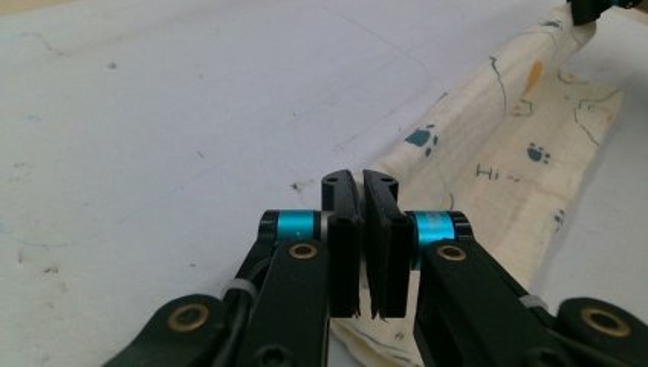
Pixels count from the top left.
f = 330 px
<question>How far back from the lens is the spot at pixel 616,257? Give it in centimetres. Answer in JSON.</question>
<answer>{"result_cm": 18.7}</answer>
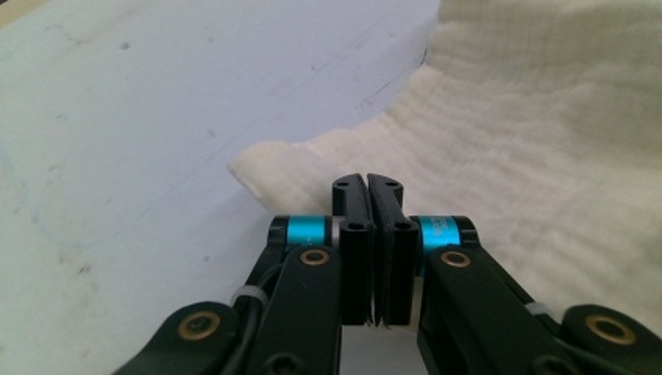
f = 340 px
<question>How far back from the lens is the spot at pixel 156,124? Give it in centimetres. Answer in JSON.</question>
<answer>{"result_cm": 18.4}</answer>
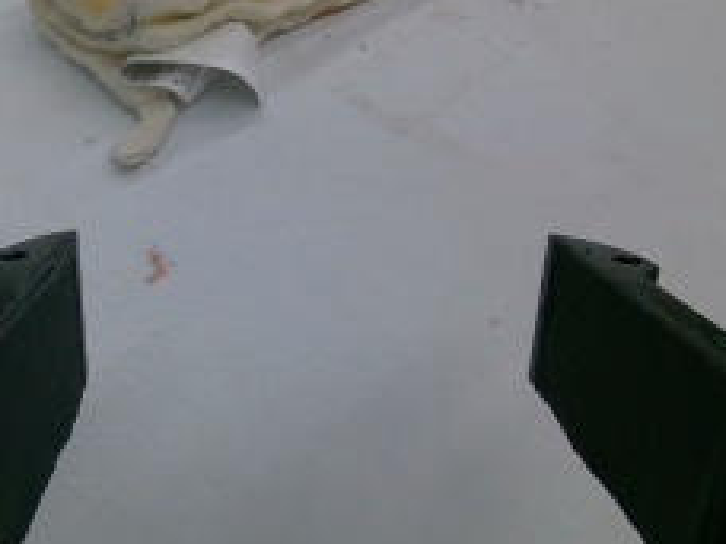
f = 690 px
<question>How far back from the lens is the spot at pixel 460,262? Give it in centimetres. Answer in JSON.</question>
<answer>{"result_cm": 19.5}</answer>
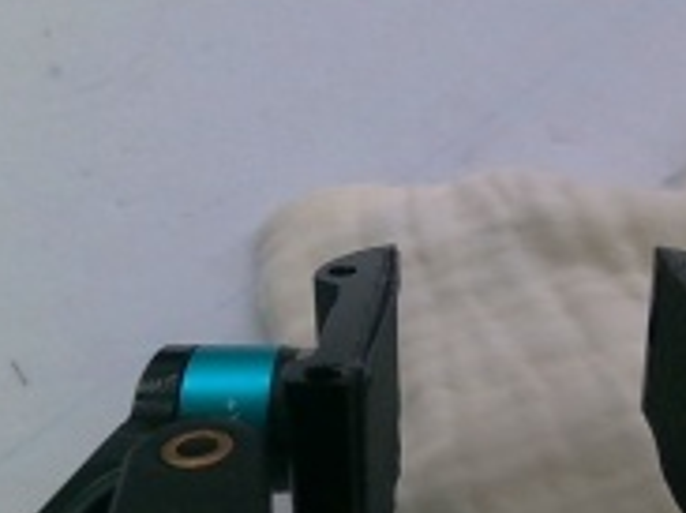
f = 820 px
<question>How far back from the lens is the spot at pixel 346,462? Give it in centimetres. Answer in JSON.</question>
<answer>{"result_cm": 7.5}</answer>
